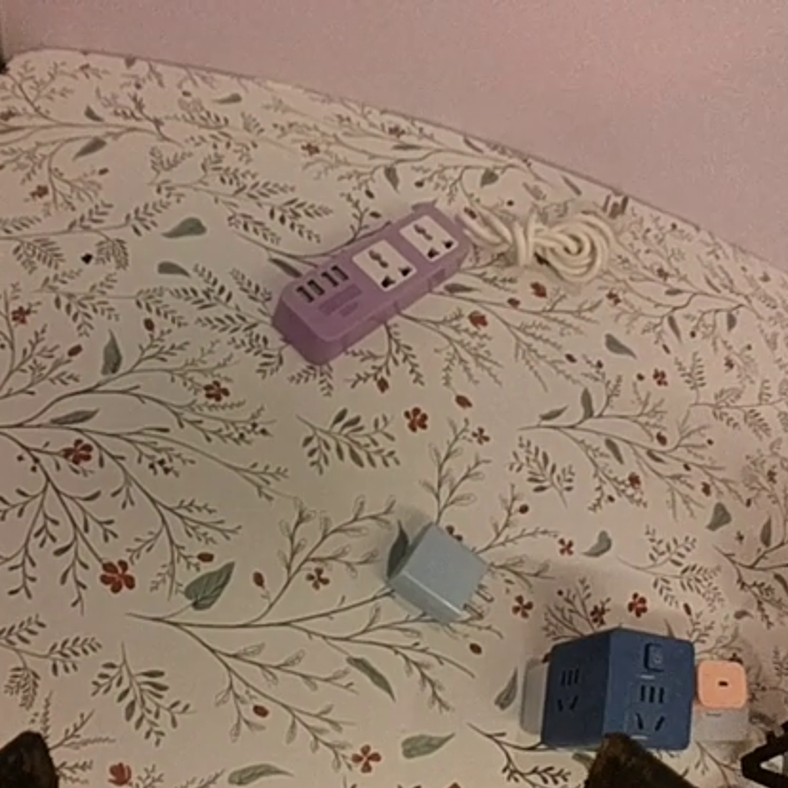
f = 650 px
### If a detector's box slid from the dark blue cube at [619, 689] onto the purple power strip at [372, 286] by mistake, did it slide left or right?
Left.

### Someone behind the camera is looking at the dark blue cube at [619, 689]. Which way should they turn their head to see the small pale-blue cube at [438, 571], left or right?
Left.

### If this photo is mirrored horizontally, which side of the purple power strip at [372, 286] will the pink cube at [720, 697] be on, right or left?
Left.

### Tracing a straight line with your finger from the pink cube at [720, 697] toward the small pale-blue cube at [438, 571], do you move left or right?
Left.

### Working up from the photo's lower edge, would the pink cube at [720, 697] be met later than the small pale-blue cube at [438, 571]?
No.

